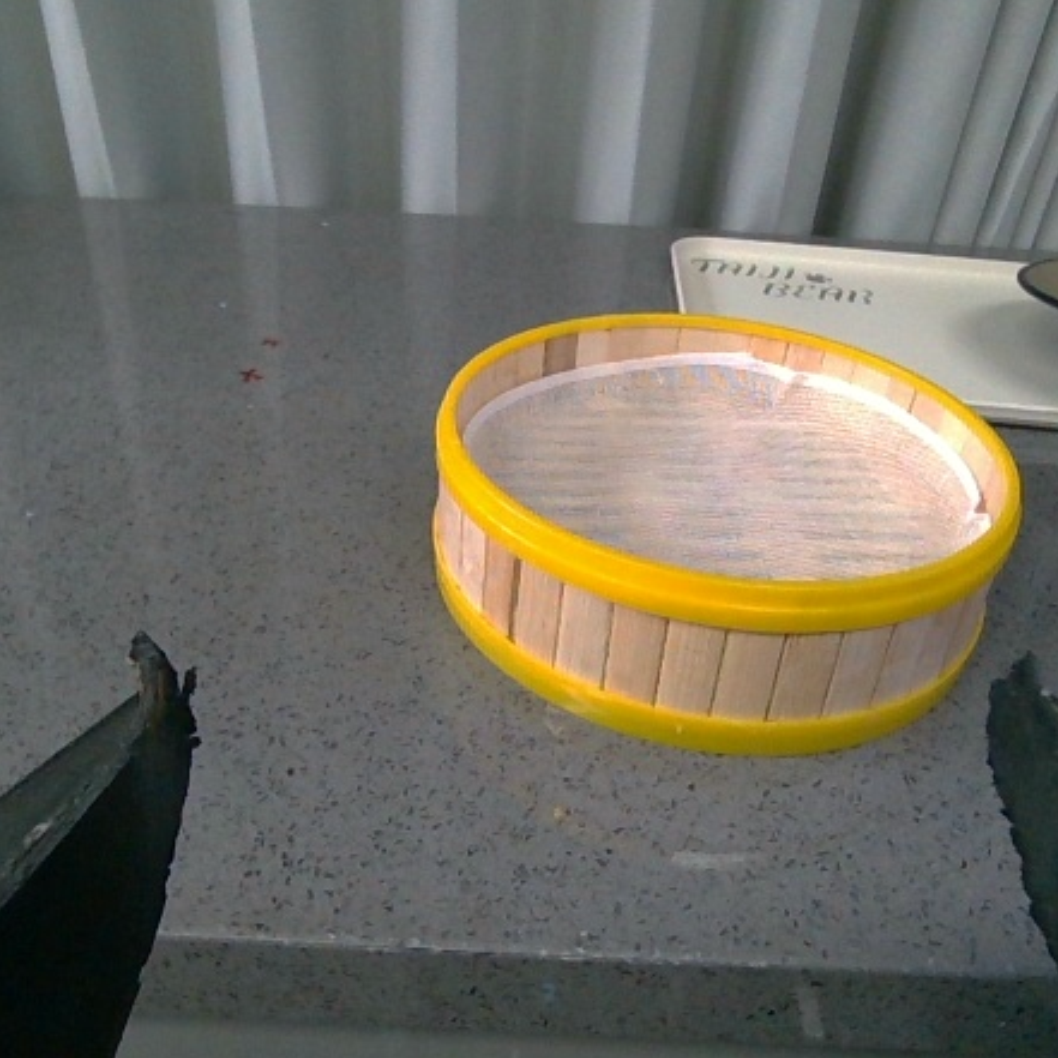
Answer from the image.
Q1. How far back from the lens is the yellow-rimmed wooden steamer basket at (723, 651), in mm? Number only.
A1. 282

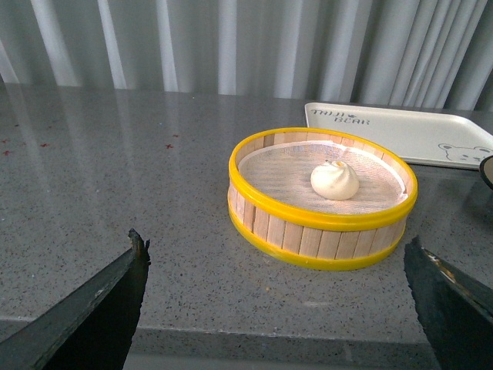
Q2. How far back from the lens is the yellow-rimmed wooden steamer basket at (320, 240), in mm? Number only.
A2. 283

